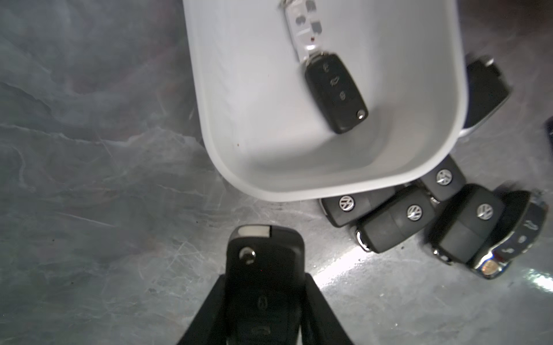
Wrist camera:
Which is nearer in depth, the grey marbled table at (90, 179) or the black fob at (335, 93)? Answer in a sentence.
Comparing the grey marbled table at (90, 179) and the black fob at (335, 93), the smaller distance from the camera belongs to the black fob.
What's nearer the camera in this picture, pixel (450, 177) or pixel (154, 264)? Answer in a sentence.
Looking at pixel (450, 177) and pixel (154, 264), the camera sits closer to pixel (450, 177).
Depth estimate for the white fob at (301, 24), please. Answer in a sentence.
The white fob at (301, 24) appears at a camera distance of 18.0 cm.
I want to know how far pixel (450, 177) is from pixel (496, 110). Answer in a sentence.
The vector from pixel (450, 177) to pixel (496, 110) has a length of 6.8 cm.
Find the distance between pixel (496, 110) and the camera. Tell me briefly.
The camera sees pixel (496, 110) at a depth of 16.5 cm.
